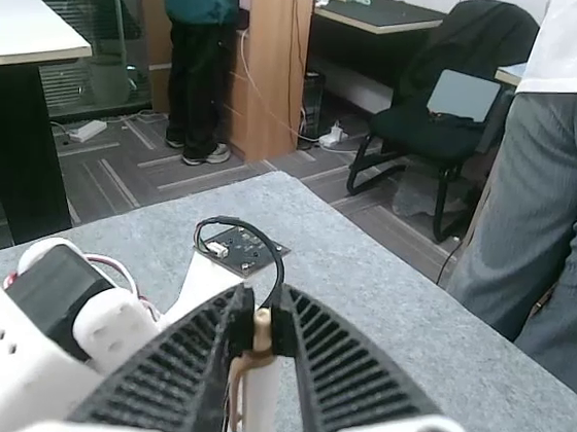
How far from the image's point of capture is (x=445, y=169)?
5.494 feet

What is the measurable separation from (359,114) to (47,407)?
8.410 ft

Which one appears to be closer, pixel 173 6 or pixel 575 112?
pixel 575 112

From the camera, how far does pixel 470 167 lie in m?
1.938

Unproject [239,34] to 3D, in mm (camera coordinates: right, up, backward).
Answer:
(-204, 758, -1945)

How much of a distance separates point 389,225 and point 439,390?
1.386 meters

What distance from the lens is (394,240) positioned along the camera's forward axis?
1.771 meters

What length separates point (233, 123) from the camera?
7.223 feet

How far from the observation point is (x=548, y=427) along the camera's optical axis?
467 mm

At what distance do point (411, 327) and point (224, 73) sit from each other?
5.896ft

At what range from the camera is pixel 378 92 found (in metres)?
2.446

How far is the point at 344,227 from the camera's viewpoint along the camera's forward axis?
697 millimetres

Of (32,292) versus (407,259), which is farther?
(407,259)

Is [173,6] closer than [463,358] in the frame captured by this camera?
No

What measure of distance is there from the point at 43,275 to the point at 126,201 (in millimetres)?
1785

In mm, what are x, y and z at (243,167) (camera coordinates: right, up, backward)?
(-208, 227, -2161)

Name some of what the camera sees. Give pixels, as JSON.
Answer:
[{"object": "pale stick", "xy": [262, 382]}]

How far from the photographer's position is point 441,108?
1.828m
